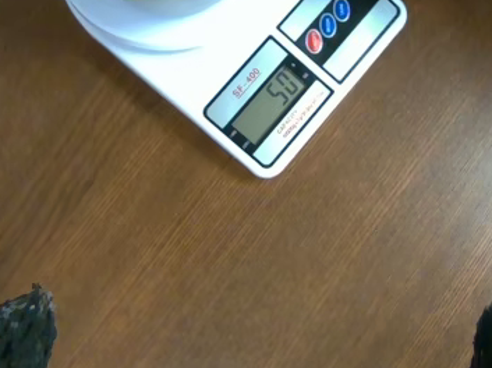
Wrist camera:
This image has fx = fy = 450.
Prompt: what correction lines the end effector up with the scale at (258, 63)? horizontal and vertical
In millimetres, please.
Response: 9 mm left and 3 mm up

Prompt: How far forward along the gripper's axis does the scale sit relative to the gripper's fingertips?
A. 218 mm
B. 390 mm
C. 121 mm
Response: A

